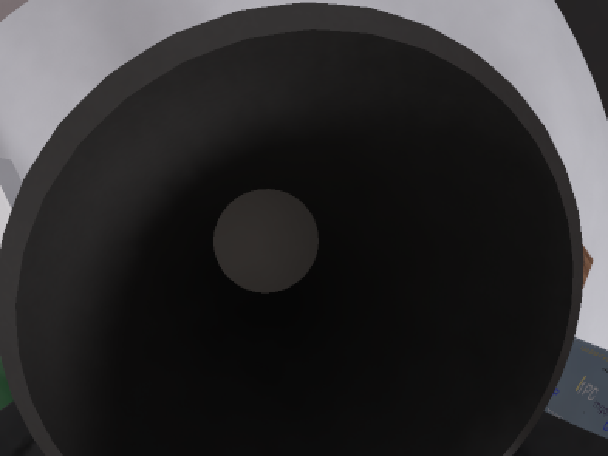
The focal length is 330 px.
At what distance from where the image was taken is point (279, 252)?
137 millimetres

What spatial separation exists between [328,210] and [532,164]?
0.084m

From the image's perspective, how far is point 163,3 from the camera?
121mm

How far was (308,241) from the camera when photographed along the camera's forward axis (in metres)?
0.139

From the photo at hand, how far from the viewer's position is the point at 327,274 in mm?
123

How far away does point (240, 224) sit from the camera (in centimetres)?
13.3

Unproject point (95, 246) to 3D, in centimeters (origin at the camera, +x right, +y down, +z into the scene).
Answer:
(-2.6, 0.3, 3.6)

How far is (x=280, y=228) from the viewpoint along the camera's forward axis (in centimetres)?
13.6

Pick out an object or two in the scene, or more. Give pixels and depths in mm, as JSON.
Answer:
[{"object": "cup", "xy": [290, 309], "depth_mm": 119}]

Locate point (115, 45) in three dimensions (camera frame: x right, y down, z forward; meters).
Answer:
(-0.087, -0.086, 0.118)

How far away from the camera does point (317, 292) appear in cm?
12.0

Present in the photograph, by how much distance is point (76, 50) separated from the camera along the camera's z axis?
114 millimetres
